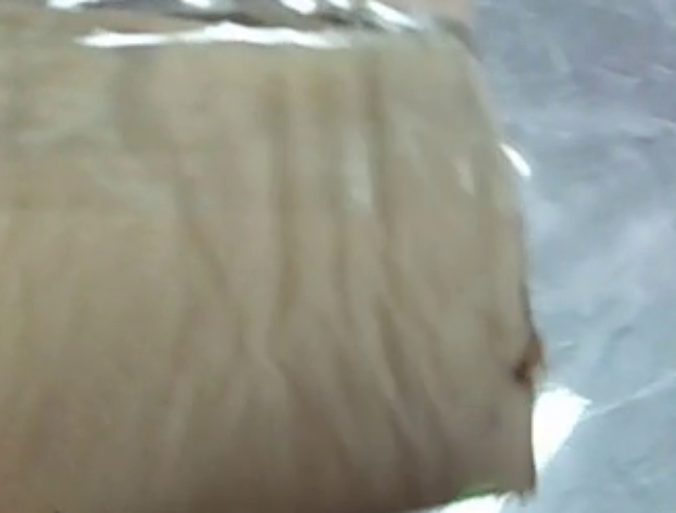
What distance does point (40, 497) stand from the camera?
0.09 meters

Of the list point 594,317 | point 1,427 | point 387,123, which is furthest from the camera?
point 594,317

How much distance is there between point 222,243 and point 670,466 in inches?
10.54

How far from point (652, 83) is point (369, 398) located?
27.5 centimetres

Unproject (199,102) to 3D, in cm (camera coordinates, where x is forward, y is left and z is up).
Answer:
(10.5, 1.7, 1.8)

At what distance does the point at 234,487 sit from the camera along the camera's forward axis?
0.329 ft

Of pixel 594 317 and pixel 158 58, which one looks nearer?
pixel 158 58

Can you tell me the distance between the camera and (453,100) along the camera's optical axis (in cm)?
11.6

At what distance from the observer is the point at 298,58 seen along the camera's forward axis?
0.361 feet

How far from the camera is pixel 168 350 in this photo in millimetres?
100

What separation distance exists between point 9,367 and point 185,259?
0.082ft

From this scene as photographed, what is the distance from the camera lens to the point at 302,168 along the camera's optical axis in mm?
108

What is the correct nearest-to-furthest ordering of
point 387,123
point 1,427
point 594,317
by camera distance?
point 1,427 → point 387,123 → point 594,317

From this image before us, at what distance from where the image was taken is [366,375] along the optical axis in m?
0.11

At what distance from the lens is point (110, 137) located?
0.331 feet

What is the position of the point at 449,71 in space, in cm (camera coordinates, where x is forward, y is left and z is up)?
(11.7, -1.5, 2.5)

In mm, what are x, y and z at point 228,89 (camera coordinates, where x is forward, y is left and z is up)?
(107, 14, 20)

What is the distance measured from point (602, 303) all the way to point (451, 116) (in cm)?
21.8

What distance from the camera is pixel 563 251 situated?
0.31 m

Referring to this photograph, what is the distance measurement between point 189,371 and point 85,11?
45 mm

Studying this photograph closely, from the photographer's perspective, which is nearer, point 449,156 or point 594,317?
point 449,156

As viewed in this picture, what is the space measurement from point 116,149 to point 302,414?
0.04 meters

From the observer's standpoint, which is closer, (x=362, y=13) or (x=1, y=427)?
(x=1, y=427)
